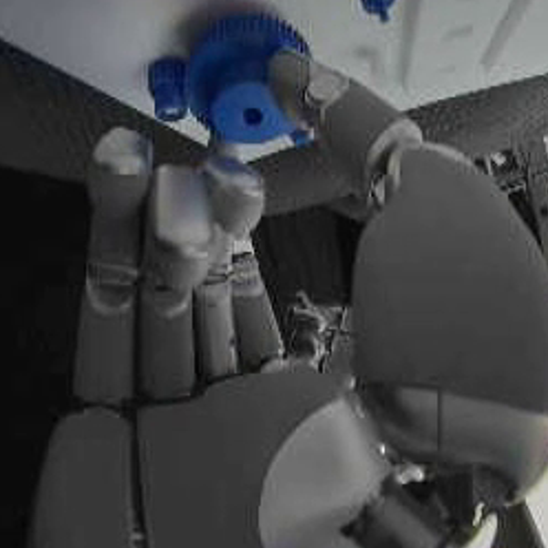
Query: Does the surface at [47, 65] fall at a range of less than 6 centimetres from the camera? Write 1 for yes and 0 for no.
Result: 0
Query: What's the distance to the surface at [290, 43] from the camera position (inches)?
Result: 4 inches or so.
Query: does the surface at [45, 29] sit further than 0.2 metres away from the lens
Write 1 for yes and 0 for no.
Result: 0
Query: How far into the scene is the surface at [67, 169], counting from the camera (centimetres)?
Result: 22 centimetres from the camera.
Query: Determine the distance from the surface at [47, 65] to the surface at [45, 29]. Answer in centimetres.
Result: About 3 centimetres, straight-line.
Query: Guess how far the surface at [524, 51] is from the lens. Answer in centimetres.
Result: The camera is 14 centimetres from the surface at [524, 51].
